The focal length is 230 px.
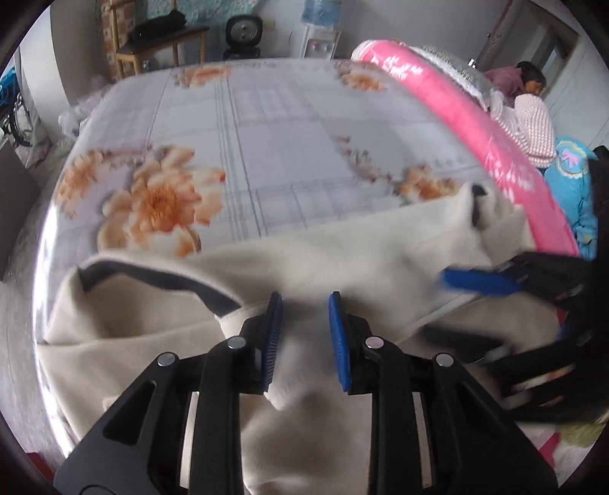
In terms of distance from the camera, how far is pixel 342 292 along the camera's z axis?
0.131 meters

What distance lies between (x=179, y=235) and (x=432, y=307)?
181 millimetres

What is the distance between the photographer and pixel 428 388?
0.061 metres

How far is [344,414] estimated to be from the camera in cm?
11.0

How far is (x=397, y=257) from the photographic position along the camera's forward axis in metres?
0.151

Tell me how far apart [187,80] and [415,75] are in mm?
474

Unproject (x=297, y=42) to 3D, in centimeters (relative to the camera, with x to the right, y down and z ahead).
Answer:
(-6.7, -141.6, 119.9)

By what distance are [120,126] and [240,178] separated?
7.74 inches

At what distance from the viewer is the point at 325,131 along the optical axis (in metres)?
0.238

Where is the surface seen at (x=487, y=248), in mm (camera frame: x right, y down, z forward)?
(169, 5, 171)

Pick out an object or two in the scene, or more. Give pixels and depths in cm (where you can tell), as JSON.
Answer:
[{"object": "cream coat", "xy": [342, 251], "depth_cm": 15.0}, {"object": "person", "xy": [529, 80]}, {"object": "pink blanket", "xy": [456, 107], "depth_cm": 33.6}]

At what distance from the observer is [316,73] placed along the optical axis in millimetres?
323

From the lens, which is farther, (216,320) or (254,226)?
(254,226)

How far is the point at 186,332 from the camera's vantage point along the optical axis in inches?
4.43

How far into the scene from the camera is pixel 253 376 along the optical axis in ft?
0.220

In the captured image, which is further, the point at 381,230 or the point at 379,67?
the point at 379,67

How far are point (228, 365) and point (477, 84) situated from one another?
0.735 m

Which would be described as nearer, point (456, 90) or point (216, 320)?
point (216, 320)
